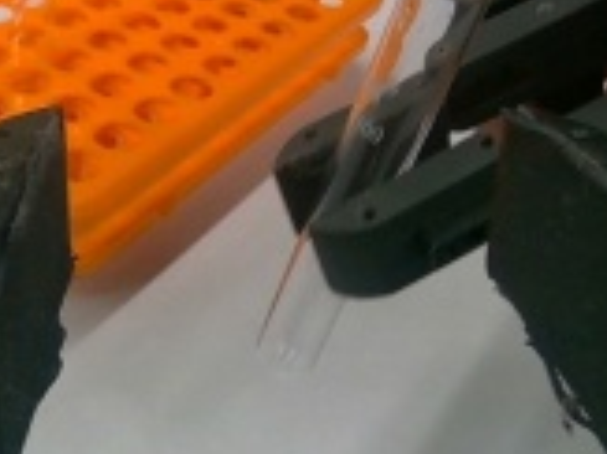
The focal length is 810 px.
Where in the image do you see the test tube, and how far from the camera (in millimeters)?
(363, 173), 157 millimeters

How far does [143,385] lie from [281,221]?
10.1 centimetres

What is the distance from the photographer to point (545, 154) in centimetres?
9.5

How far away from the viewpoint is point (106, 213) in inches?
10.67

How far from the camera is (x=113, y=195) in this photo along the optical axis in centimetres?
27.0

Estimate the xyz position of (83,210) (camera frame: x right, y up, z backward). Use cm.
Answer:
(-7.3, 0.5, -26.0)

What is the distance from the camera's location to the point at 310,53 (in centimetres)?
36.8

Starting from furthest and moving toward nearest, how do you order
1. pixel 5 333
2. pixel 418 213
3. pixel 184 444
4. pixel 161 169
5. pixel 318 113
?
pixel 318 113
pixel 161 169
pixel 184 444
pixel 418 213
pixel 5 333

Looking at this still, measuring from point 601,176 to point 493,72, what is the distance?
0.100 metres

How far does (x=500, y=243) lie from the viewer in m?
0.108

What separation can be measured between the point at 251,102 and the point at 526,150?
0.245 m

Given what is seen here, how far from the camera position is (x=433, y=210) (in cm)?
15.4

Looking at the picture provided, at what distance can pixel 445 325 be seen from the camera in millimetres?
326

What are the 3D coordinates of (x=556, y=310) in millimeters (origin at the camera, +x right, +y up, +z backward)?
(28, -9, -95)

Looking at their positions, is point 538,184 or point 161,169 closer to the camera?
point 538,184

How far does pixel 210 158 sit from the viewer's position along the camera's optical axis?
0.324m

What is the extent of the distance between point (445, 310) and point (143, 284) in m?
0.119

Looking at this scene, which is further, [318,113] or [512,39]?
[318,113]
